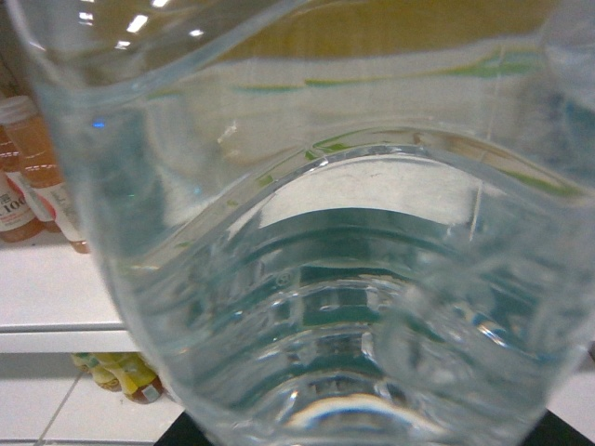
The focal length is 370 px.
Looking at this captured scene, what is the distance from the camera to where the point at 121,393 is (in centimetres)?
64.2

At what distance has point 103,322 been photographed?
387 mm

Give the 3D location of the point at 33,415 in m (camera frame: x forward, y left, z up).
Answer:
(0.638, 0.468, -0.315)

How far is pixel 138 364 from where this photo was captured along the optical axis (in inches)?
22.88

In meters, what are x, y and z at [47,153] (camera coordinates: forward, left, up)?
(0.414, 0.290, 0.091)

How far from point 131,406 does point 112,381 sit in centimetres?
5.4

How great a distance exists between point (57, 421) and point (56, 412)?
0.02m

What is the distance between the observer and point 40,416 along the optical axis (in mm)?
634

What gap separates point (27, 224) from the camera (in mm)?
533

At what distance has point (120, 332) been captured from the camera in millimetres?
382

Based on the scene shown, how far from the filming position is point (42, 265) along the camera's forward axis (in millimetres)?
486

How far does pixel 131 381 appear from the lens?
583 millimetres

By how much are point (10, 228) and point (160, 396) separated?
34.7cm

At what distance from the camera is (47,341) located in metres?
0.40

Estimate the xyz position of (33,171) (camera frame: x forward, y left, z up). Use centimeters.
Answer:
(41.9, 30.9, 7.2)
